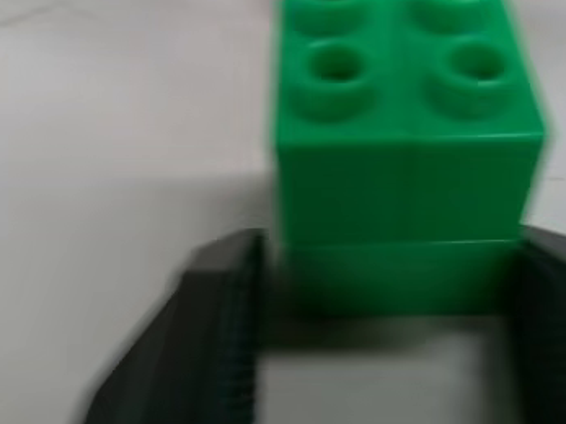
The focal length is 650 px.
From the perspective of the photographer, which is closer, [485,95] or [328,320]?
[485,95]

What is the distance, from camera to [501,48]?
8.1cm

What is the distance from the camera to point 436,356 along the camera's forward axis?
9.1 cm

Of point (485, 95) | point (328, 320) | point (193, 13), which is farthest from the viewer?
point (193, 13)

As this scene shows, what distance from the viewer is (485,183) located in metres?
0.08

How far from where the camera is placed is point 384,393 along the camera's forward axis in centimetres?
8.9

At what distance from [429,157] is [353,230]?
16mm

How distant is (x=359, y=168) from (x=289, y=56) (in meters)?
0.02

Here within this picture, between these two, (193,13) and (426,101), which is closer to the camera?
(426,101)

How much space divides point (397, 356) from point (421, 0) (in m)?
0.05

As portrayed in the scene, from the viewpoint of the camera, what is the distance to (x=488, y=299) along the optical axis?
0.09 m

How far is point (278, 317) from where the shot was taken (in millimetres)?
99

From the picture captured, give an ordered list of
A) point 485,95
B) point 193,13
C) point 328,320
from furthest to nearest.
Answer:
point 193,13, point 328,320, point 485,95

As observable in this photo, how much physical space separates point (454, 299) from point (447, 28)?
0.04 metres

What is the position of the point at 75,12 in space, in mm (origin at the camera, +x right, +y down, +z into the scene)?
(-49, -48, 156)

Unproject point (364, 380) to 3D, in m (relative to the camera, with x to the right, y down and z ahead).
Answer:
(0.012, 0.024, 0.090)

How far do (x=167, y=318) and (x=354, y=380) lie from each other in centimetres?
2.9

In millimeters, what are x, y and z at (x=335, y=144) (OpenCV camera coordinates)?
(6, -8, 76)

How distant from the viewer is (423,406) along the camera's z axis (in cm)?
8.7

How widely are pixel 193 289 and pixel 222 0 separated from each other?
0.09m

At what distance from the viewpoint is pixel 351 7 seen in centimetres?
8.8

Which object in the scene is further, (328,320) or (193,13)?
(193,13)

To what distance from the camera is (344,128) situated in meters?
0.08
